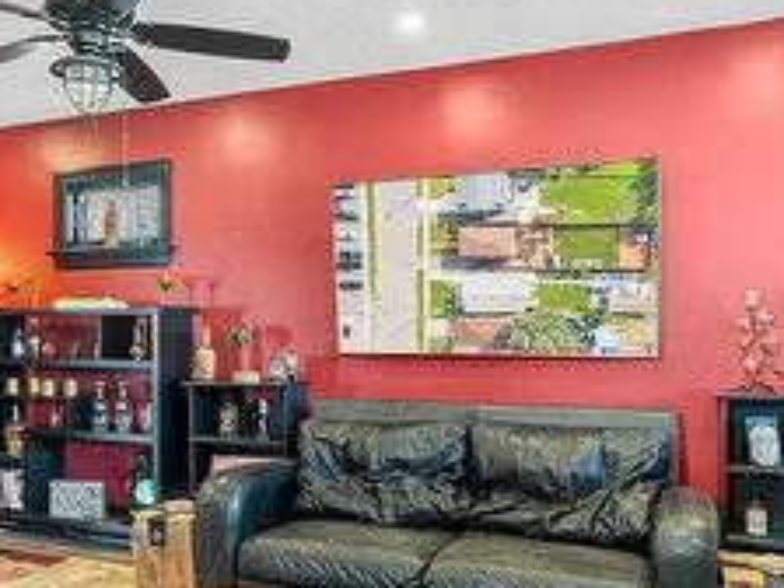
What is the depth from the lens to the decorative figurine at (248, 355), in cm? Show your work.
Edge pixels: (245, 319), (246, 382)
Real size across the line of sight ~ 37.5 cm
Apparent size = sqrt((246 - 245)**2 + (382 - 319)**2) = 63 px
Focal length ~ 800 px
Distance from the camera = focal length * real size / apparent size = 800 * 37.5 / 63 = 476.2 cm
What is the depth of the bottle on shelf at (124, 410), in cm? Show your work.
Edge pixels: (123, 381), (123, 434)
Real size across the line of sight ~ 33.6 cm
Apparent size = 434 - 381 = 53 px
Distance from the camera = focal length * real size / apparent size = 800 * 33.6 / 53 = 507.2 cm
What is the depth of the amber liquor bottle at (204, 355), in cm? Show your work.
Edge pixels: (208, 324), (204, 381)
Real size across the line of sight ~ 33.6 cm
Apparent size = sqrt((208 - 204)**2 + (381 - 324)**2) = 57 px
Distance from the camera = focal length * real size / apparent size = 800 * 33.6 / 57 = 471.6 cm
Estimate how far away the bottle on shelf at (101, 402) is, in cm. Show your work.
Edge pixels: (100, 379), (100, 432)
Real size across the line of sight ~ 33.7 cm
Apparent size = 432 - 379 = 53 px
Distance from the camera = focal length * real size / apparent size = 800 * 33.7 / 53 = 508.7 cm
